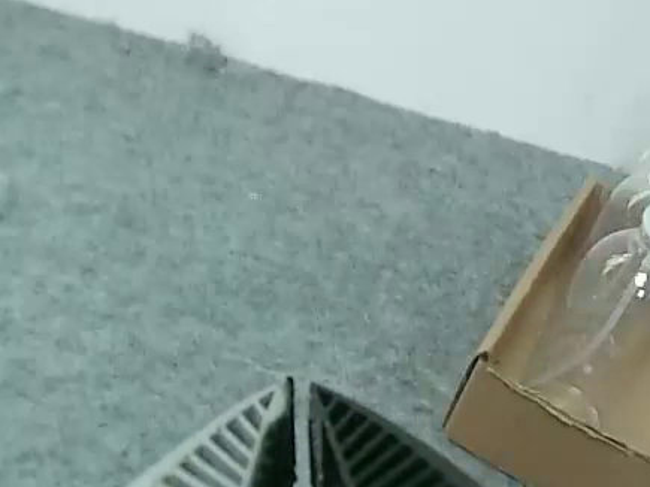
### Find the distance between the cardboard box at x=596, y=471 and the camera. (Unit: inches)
About 9.6 inches

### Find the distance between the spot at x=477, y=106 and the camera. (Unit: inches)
About 20.1 inches

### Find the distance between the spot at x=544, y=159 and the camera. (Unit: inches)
About 19.4 inches

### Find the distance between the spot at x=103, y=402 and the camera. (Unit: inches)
About 10.8 inches

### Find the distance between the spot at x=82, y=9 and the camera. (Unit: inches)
About 21.9 inches

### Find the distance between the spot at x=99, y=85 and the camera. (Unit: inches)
About 19.0 inches

